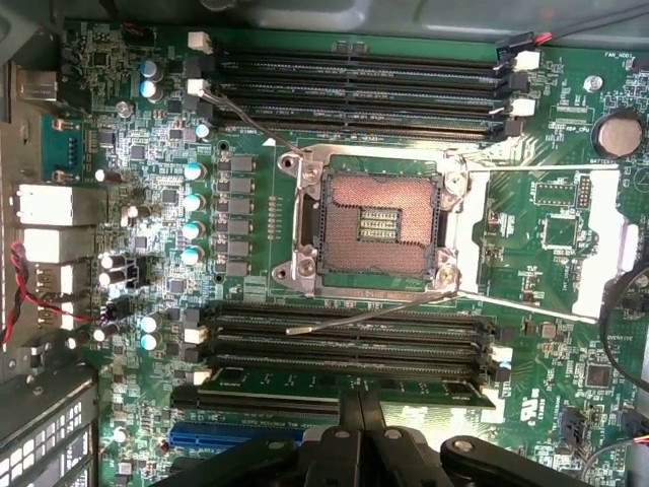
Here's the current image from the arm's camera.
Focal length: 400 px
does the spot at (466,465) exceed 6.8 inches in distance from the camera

no

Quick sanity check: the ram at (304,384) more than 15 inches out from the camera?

no

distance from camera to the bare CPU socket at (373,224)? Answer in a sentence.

It's roughly 7.9 inches from the lens.

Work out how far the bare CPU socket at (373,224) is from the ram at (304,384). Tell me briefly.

About 3.3 inches, straight-line.

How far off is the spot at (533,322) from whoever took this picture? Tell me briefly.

Around 8.1 inches.

